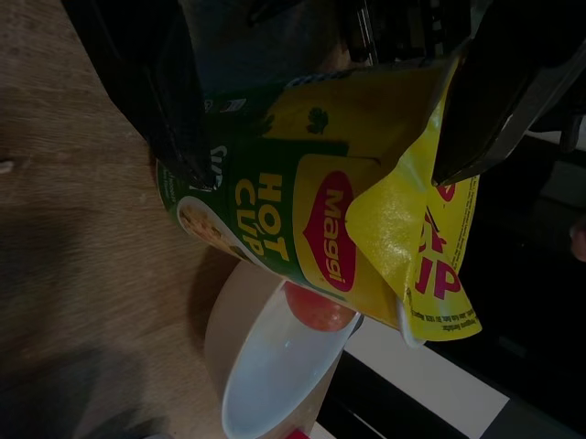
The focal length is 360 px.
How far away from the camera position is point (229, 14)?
0.157 m

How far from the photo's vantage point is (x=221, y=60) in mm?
164

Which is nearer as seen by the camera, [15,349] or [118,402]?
[15,349]

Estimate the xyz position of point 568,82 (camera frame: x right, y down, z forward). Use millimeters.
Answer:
(51, -27, 67)

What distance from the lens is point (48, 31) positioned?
111 millimetres

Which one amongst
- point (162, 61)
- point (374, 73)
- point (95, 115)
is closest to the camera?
point (162, 61)

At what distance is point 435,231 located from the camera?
10.7 centimetres

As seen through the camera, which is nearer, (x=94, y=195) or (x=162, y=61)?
(x=162, y=61)

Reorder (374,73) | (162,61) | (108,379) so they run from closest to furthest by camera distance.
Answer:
1. (162,61)
2. (374,73)
3. (108,379)

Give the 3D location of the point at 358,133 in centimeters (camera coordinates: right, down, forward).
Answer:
(1.5, -2.2, 8.5)

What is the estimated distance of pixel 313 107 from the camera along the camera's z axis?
98mm

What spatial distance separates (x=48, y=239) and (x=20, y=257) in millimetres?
11

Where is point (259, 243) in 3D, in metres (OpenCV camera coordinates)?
(-0.011, 0.005, 0.116)

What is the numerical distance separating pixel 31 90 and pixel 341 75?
0.097 m

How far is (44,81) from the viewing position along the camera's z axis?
11.6cm

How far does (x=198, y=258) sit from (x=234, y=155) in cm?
10.6

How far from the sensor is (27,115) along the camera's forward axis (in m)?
0.116

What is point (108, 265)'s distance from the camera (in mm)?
164

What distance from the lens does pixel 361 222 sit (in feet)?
0.275

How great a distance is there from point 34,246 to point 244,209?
8.5cm

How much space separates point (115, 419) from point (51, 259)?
0.120 m

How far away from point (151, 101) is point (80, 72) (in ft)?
0.232

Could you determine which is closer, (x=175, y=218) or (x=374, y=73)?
(x=374, y=73)
